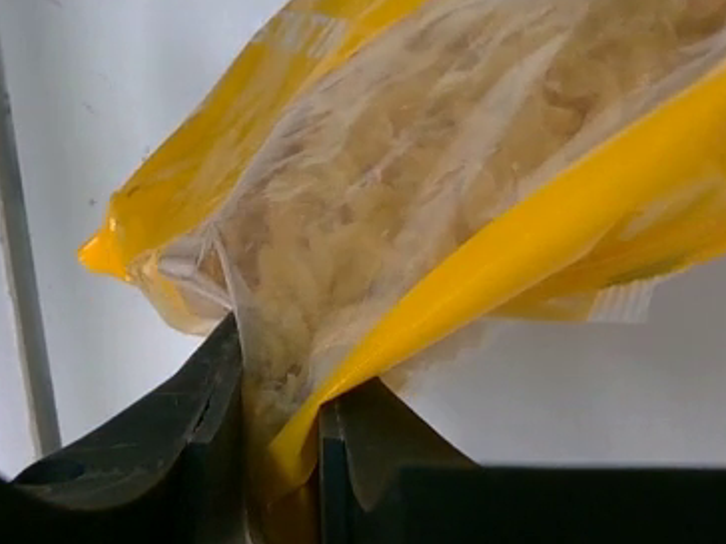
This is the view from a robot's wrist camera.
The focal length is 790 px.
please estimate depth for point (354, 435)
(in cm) 8.8 centimeters
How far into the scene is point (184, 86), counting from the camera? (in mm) 370 millimeters
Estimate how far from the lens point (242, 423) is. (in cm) 11.4 centimeters
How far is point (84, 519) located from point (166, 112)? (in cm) 35.0 centimeters
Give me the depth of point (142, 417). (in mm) 92 millimeters
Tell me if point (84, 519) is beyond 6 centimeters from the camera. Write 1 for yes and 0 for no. 0
